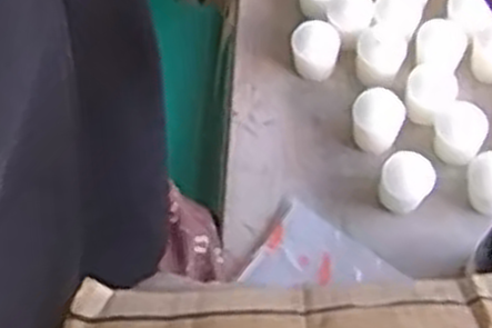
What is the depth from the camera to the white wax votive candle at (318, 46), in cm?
72.7
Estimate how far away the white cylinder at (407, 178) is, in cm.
66.9
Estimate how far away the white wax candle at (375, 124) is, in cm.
69.2
